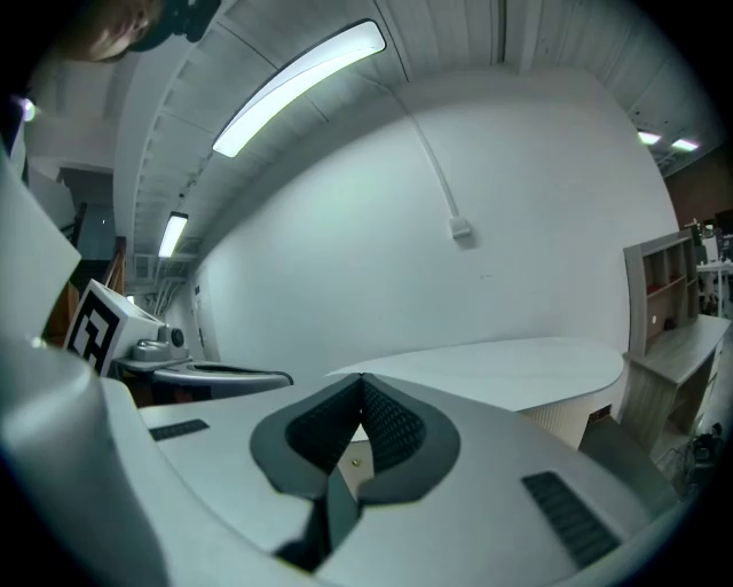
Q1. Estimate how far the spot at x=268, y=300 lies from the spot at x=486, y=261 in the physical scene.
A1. 156.9 cm

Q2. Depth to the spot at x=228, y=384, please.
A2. 8.8 cm

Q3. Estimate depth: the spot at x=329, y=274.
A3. 109.7 cm

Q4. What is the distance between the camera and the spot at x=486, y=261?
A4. 72.3 cm

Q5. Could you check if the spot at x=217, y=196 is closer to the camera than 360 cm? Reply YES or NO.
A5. YES

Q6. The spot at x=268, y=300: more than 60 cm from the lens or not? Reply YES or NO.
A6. YES

